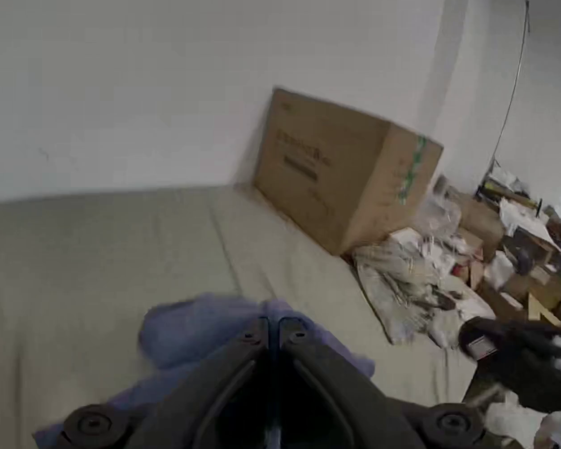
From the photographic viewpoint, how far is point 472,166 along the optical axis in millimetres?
2264

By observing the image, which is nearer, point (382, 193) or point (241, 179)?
point (382, 193)

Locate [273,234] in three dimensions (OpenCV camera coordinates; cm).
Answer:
(-2.5, 3.4, 88.5)

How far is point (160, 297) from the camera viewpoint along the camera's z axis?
51.4cm

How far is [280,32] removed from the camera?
872 millimetres

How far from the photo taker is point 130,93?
0.70m

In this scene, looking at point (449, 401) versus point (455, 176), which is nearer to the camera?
point (449, 401)

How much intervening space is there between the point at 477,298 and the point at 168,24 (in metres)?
1.55

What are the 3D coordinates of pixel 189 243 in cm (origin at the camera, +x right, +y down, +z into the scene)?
(-26.4, 5.6, 70.9)

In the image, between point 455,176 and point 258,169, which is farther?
point 455,176

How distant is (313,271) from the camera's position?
2.487ft

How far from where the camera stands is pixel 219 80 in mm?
865

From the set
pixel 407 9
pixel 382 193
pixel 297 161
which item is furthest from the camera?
pixel 407 9

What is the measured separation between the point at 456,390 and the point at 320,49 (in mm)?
1391

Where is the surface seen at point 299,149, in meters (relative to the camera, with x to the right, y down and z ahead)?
(0.074, -0.291, 0.958)

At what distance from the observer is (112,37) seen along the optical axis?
0.55m

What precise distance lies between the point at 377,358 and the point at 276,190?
2.541 ft

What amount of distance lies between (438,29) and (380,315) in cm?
214.4

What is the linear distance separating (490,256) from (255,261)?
1.55 metres

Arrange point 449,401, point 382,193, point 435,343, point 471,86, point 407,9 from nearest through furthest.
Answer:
1. point 449,401
2. point 435,343
3. point 382,193
4. point 407,9
5. point 471,86

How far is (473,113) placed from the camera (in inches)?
80.87

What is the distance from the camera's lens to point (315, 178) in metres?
0.90

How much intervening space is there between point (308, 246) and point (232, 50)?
797 mm
